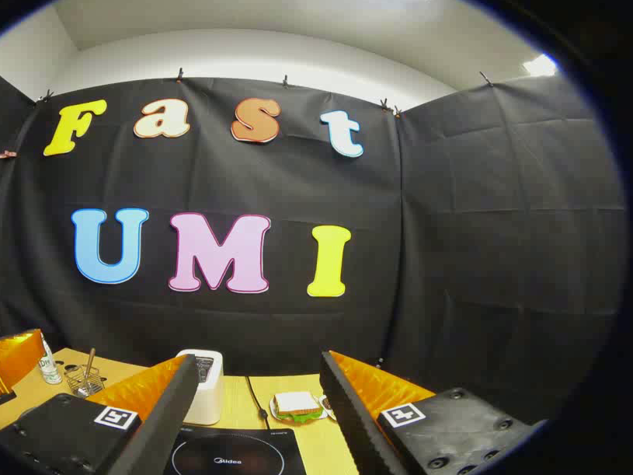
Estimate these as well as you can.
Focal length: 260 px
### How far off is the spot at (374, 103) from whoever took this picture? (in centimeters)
125.7 centimeters

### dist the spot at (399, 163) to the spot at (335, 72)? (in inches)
30.7 inches

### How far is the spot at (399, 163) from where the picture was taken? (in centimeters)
117.6 centimeters

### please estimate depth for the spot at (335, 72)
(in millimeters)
1249 millimeters

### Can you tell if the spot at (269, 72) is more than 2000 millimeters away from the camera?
Nope

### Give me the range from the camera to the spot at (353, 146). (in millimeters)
1095 millimeters

